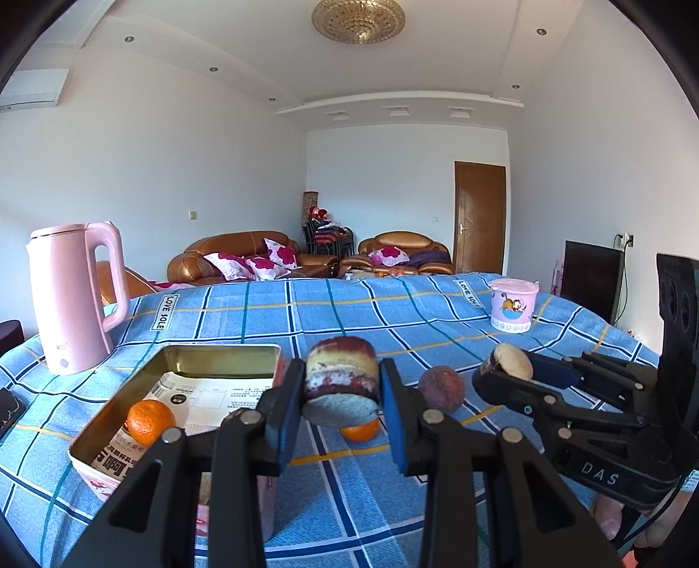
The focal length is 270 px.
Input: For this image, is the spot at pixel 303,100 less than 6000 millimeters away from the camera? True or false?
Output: True
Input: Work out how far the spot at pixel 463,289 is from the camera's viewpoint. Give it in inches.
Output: 21.8 inches
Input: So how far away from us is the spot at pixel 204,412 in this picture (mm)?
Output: 222 millimeters
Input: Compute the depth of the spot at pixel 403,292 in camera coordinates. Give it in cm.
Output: 51.8 centimeters
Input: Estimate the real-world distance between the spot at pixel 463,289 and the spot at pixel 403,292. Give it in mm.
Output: 156 millimeters
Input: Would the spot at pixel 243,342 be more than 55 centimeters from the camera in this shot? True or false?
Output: False
